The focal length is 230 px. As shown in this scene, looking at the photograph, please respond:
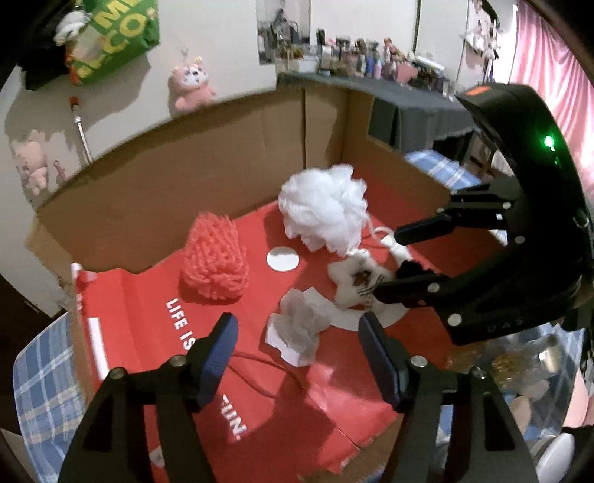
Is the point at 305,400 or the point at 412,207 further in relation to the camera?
the point at 412,207

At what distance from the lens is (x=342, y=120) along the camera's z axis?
239 millimetres

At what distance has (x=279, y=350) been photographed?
0.520ft

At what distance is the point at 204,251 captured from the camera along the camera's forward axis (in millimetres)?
171

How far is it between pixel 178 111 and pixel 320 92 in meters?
0.870

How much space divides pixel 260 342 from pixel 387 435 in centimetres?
12.4

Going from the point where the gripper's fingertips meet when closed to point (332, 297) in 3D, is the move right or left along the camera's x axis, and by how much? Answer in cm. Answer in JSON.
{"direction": "right", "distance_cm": 3.1}

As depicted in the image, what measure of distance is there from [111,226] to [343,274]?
224mm

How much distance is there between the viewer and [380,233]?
251mm

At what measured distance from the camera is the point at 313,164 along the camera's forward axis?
0.877ft

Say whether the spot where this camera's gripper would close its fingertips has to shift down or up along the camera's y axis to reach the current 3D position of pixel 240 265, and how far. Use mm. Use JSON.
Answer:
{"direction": "up", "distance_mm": 29}

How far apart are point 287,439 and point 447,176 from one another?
45.5cm

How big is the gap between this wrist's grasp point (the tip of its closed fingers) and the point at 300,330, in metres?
0.042

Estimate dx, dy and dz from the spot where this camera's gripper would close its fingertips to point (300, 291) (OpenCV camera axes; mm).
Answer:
(3, -6, 68)

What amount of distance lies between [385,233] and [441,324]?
121mm

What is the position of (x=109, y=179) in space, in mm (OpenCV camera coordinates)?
(-155, -65, 132)

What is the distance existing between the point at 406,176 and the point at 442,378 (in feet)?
0.720

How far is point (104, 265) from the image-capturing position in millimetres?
173

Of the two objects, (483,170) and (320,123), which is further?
(483,170)

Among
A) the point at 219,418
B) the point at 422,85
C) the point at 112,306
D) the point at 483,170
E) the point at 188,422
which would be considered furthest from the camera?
the point at 483,170

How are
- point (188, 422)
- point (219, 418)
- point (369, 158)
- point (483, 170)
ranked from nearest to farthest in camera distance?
point (188, 422), point (219, 418), point (369, 158), point (483, 170)

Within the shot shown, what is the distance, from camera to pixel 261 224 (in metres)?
0.254

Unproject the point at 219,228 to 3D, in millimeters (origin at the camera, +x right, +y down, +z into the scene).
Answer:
(-67, -25, 187)

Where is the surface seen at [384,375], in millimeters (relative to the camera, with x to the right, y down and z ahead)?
(34, 46, 76)

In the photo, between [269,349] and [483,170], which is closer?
[269,349]

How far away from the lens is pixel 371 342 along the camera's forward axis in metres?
0.095

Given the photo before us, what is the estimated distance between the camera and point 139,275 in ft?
0.690
